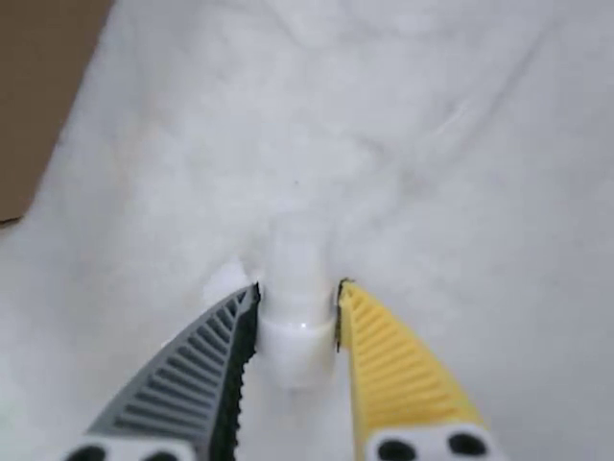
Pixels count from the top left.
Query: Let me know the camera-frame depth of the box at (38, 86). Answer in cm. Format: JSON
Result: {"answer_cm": 13.4}
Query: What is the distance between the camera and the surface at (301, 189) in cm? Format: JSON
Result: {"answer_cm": 14.5}
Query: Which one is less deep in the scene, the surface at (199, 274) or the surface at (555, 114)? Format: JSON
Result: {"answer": "surface at (555, 114)"}
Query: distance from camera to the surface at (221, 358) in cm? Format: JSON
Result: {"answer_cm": 10.0}
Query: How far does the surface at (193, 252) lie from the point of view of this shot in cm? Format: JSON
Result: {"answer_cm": 15.6}
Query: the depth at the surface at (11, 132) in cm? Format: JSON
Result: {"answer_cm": 13.5}
